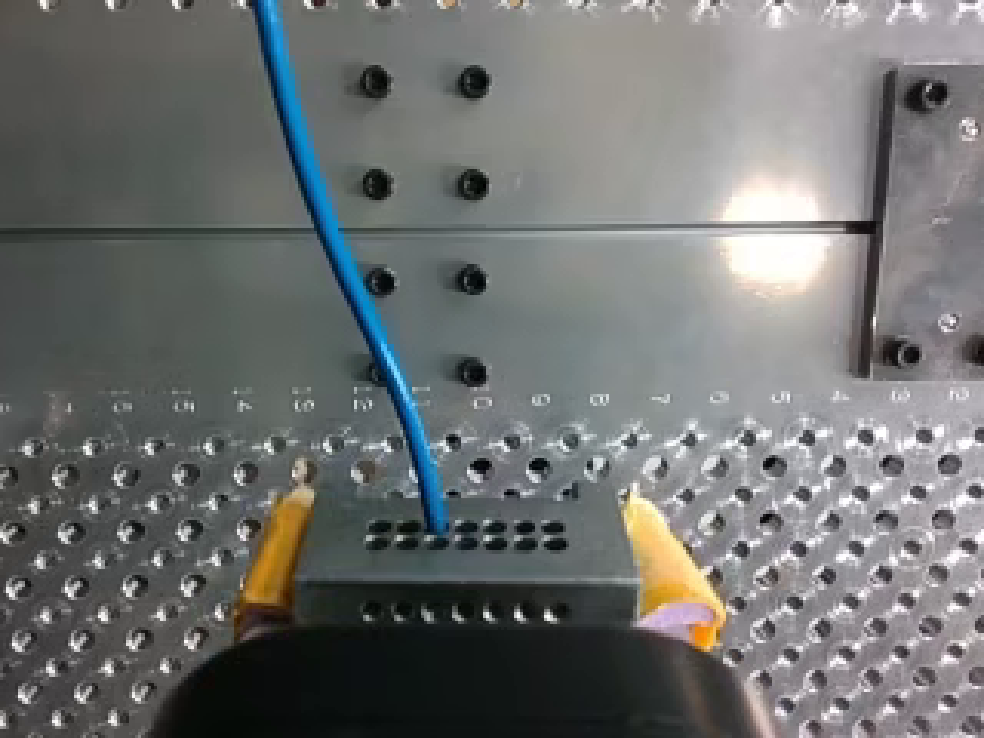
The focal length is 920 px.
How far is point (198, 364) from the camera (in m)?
0.31
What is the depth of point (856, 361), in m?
0.31
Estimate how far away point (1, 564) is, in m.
0.32
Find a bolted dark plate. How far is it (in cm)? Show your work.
Position in the image: (954, 222)
Opposite edges: (939, 379), (970, 64)
Size in pixels = sqrt((970 - 939)**2 + (379 - 64)**2) = 317 px
Actual size ~ 9.9 cm
Distance from the camera = focal length * actual size / size in pixels = 920 * 9.9 / 317 = 28.7 cm
